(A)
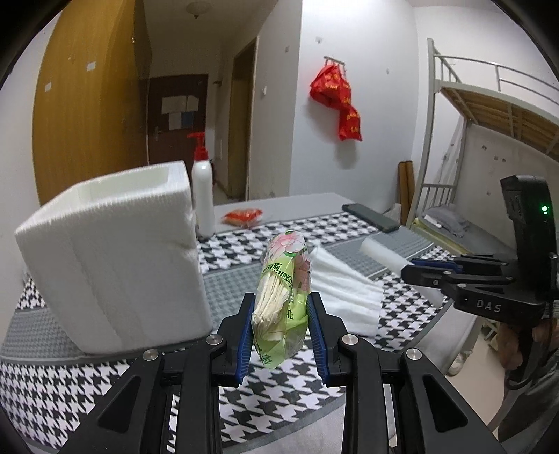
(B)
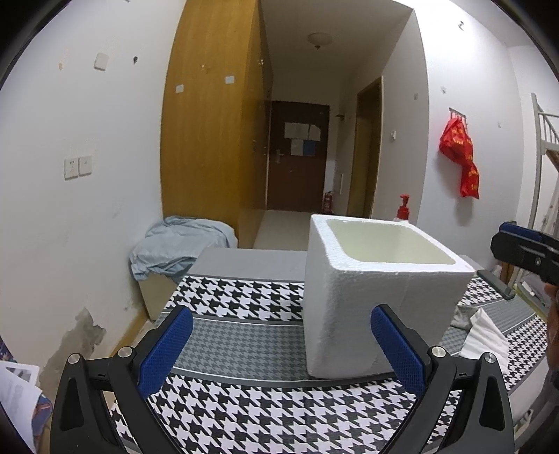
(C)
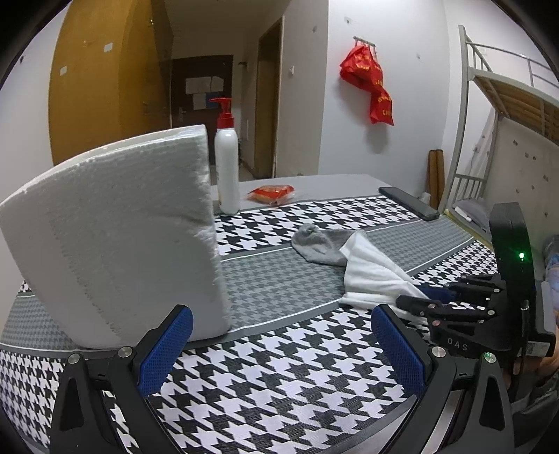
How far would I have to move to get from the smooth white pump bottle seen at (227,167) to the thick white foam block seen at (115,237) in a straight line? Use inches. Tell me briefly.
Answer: I'd say 10.0 inches.
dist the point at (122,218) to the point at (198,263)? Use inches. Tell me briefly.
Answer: About 2.1 inches.
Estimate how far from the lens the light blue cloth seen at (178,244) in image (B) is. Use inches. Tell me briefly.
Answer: The camera is 44.6 inches from the light blue cloth seen at (178,244) in image (B).
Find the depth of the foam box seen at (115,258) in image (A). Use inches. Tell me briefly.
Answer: I'd estimate 5.1 inches.
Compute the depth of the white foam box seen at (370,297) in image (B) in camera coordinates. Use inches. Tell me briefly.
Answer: Its depth is about 6.8 inches.
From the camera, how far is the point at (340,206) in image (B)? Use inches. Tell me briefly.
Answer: Roughly 129.8 inches.
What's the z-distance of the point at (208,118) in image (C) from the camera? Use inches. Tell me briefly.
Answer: Roughly 120.5 inches from the viewpoint.
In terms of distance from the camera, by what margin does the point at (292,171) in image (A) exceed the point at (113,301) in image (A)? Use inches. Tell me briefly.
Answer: The gap is 51.9 inches.
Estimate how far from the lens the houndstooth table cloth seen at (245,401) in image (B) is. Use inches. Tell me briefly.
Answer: Looks like 7.7 inches.
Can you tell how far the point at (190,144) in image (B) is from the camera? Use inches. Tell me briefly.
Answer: Depth: 48.8 inches.
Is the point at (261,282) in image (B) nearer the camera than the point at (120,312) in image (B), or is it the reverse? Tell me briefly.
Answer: The point at (261,282) in image (B), by the look of it.
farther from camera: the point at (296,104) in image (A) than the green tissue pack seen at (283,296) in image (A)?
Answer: Yes.
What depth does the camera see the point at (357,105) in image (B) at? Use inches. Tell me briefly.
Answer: It's roughly 91.3 inches from the lens.
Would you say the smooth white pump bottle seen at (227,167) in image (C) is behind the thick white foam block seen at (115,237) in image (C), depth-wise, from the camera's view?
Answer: Yes.
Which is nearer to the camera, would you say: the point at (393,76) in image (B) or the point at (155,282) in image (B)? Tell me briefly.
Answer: The point at (155,282) in image (B).
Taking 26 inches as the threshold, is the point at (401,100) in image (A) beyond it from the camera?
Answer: Yes.
